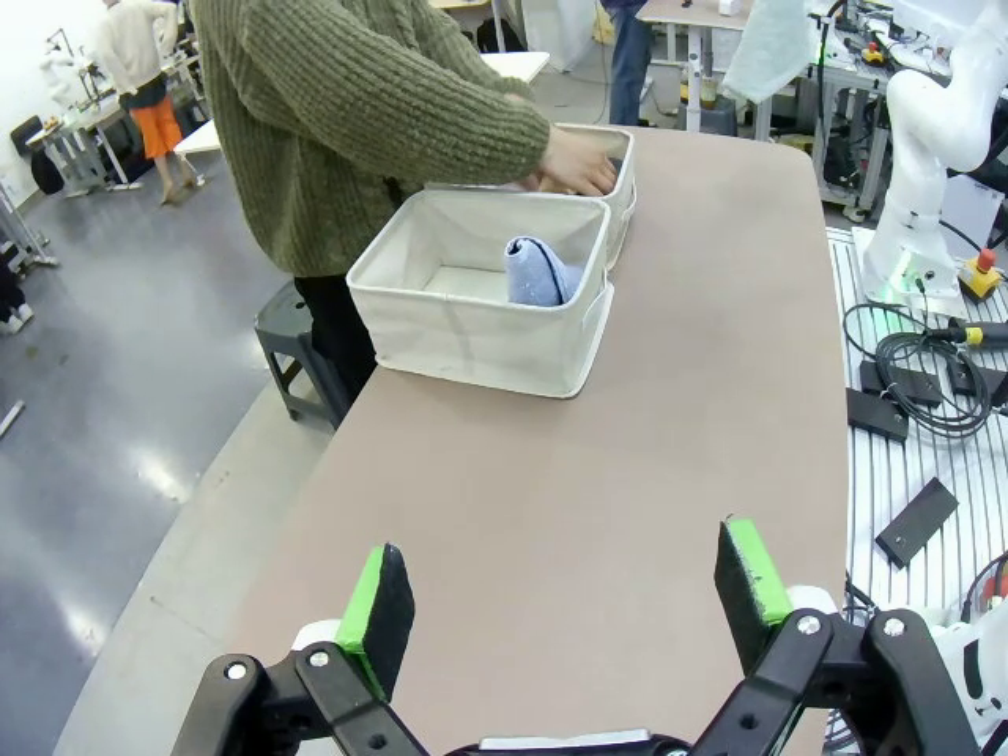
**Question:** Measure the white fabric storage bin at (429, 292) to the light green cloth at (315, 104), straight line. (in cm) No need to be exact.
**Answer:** 34cm or so.

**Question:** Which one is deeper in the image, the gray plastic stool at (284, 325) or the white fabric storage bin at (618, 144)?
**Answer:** The gray plastic stool lies farther out.

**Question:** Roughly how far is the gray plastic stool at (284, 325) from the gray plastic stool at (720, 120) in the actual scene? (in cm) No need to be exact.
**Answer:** 205cm

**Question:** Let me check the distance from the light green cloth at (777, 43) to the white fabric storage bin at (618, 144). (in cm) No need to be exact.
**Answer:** It comes to 31cm.

